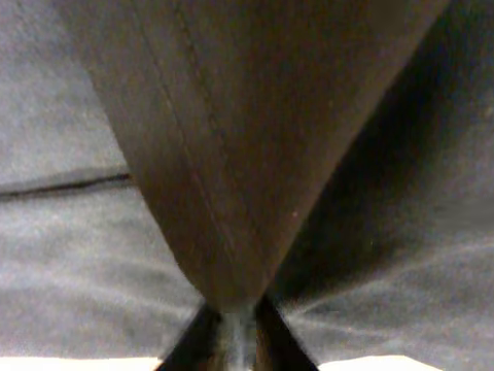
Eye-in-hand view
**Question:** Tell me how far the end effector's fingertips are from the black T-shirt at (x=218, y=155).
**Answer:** about 1.7 inches

